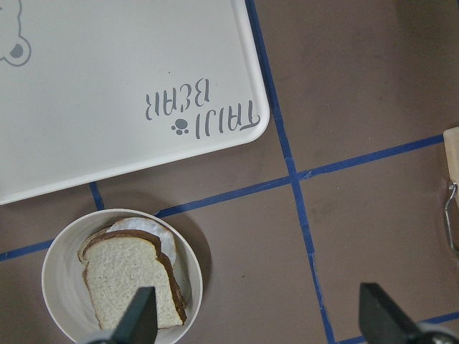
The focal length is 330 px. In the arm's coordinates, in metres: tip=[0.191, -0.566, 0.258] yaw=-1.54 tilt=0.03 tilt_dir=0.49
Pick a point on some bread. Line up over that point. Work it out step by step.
Bread: at (125, 261)
Spot straight below the gripper: (243, 199)
Offset right in the picture ≈ -0.138 m
Offset up in the picture ≈ -0.061 m
Picture right, in the arm's axes = (cos(yaw), sin(yaw)) = (cos(-1.54), sin(-1.54)) = (0.031, -1.000)
Picture up, in the arm's axes = (-sin(yaw), cos(yaw)) = (1.000, 0.031)
Move = offset right × picture right + offset up × picture up = -0.138 × (0.031, -1.000) + (-0.061) × (1.000, 0.031) = (-0.065, 0.136) m
New position = tip + move = (0.191, -0.566) + (-0.065, 0.136) = (0.126, -0.430) m
Length of the move = √((-0.065)² + 0.136²) = 0.151 m
Lined up before the move (within 0.02 m)? 0.151 ≥ 0.02, so no
